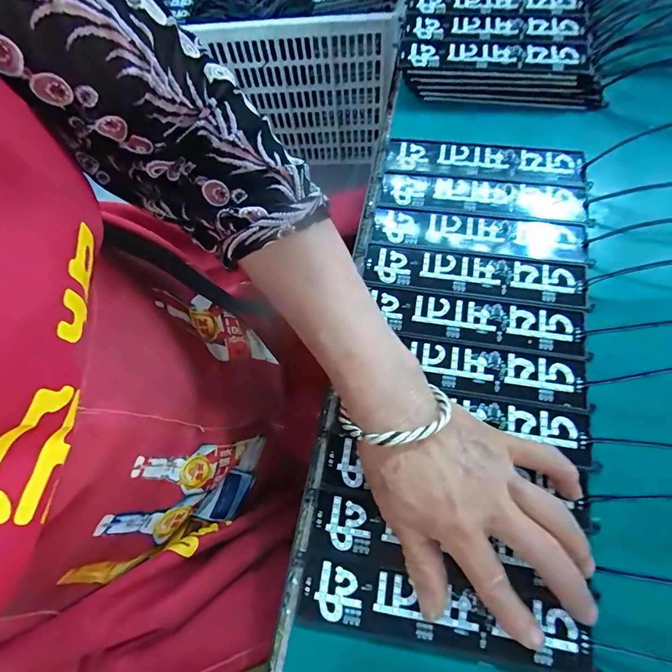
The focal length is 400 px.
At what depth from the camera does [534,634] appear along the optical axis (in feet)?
0.74

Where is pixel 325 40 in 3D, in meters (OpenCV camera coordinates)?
(-0.026, -0.709, 0.966)

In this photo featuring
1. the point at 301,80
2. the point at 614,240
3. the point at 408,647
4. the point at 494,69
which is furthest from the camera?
the point at 301,80

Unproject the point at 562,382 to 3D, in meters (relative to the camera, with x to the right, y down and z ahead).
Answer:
(0.163, 0.034, 0.288)

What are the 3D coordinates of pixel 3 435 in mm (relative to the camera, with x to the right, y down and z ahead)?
(-139, 42, 164)

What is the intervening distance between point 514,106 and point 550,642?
1.472ft

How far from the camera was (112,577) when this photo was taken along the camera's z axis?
0.871 ft

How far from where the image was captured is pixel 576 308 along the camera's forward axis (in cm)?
30.6

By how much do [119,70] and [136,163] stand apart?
0.178ft

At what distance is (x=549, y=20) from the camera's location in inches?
16.42

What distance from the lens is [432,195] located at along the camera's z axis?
1.158ft

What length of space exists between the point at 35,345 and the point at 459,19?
48.5cm

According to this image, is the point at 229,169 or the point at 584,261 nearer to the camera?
the point at 229,169

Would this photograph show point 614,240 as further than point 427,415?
Yes

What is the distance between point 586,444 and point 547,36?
1.324 ft

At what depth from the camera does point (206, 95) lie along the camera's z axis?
0.23 m

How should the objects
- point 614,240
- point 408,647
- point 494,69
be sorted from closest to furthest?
1. point 408,647
2. point 614,240
3. point 494,69

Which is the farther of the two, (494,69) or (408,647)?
(494,69)

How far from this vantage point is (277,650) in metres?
0.24

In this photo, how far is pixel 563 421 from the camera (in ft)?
0.91

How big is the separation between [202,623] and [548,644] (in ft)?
0.73

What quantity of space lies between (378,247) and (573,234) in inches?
6.43

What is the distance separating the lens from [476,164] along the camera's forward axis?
1.208 feet
